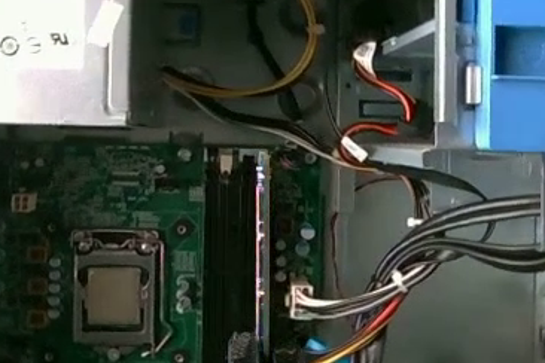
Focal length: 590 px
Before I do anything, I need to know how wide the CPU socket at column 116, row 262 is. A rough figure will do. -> Something like 5 cm.
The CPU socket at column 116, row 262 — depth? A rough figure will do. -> Depth: 34 cm.
